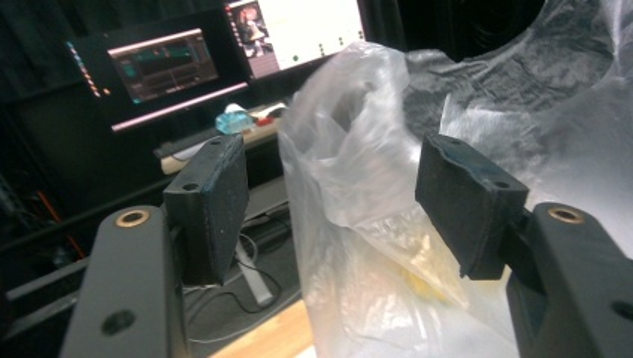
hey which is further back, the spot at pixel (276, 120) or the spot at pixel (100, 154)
The spot at pixel (100, 154).
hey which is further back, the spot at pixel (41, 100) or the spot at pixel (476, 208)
The spot at pixel (41, 100).
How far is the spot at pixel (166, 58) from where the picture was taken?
136 cm.
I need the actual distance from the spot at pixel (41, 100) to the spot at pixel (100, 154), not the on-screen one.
33 cm.
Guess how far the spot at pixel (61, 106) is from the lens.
150 cm.
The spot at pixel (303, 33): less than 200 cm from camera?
Yes.
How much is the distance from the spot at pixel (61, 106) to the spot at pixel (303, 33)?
118 cm.
